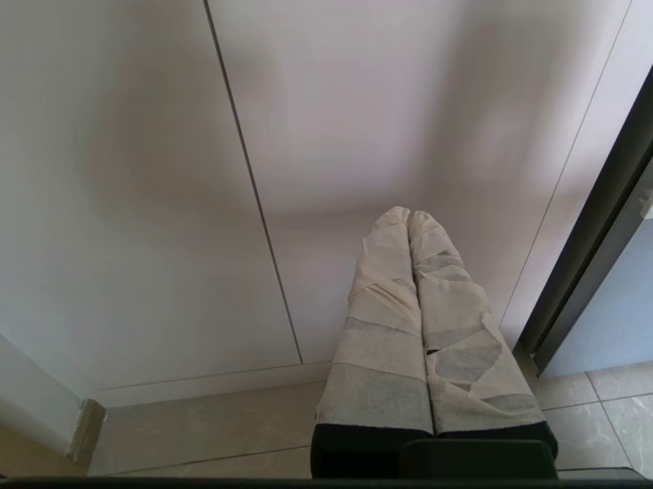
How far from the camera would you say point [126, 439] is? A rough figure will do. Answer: 113 centimeters
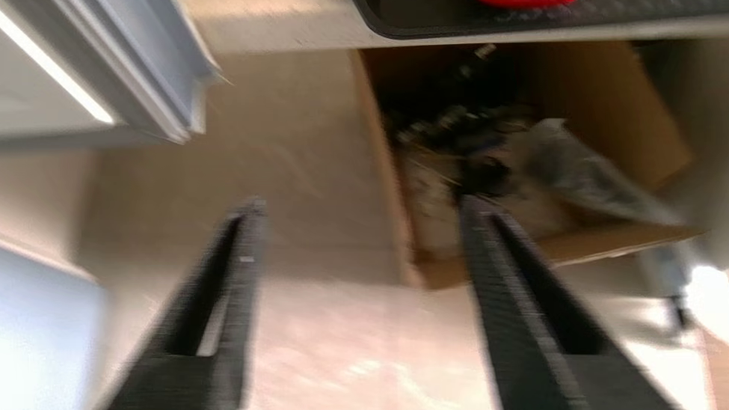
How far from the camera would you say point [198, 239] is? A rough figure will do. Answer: 123 centimeters
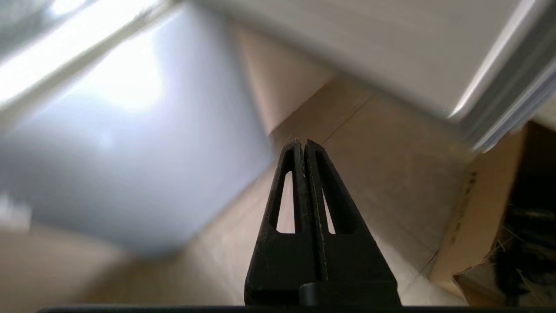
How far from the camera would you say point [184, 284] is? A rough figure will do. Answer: 109 centimeters
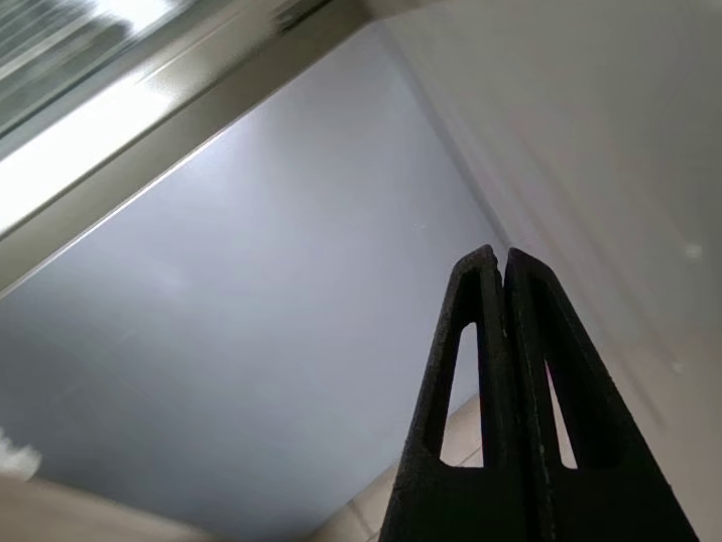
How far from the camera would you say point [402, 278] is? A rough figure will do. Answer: 88 centimeters
